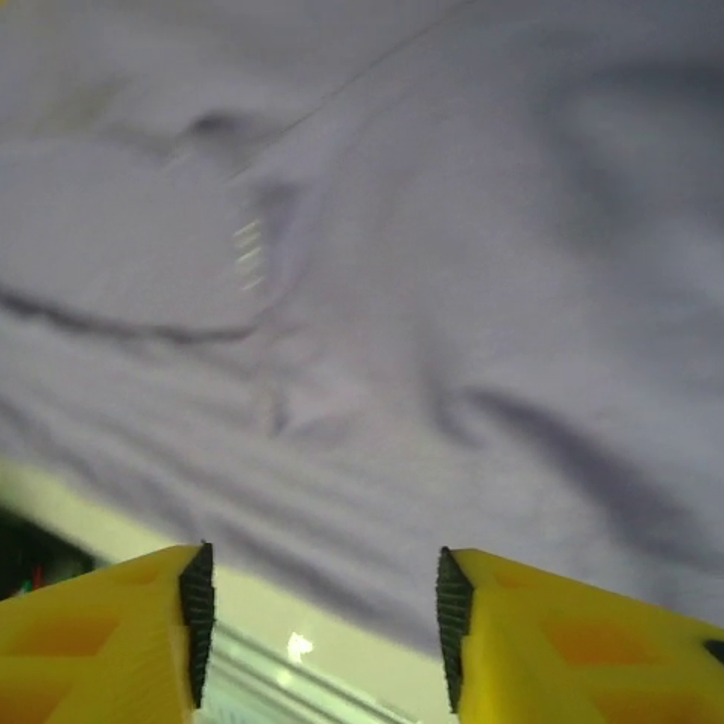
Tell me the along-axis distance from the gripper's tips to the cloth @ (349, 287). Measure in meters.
0.111m.

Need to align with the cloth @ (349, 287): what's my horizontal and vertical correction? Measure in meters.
Right by 0.007m, up by 0.008m.

